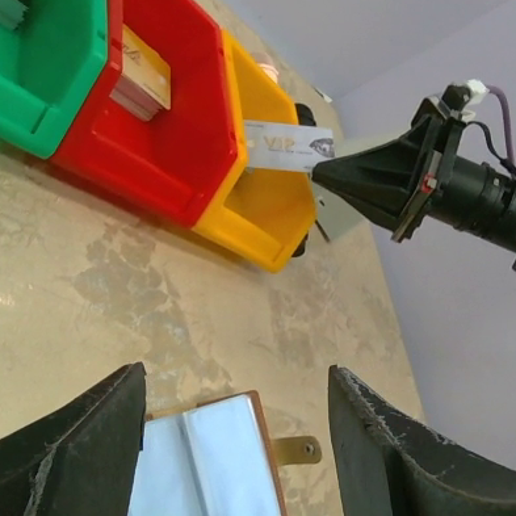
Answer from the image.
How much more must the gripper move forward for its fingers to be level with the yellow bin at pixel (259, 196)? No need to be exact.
Moving straight along its axis, the tool tip reaches the level of the yellow bin at pixel (259, 196) after 0.33 metres.
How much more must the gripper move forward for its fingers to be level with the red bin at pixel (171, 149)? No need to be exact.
Moving straight along its axis, the tool tip reaches the level of the red bin at pixel (171, 149) after 0.28 metres.
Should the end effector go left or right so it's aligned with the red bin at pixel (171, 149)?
To center on the red bin at pixel (171, 149), the arm must translate left.
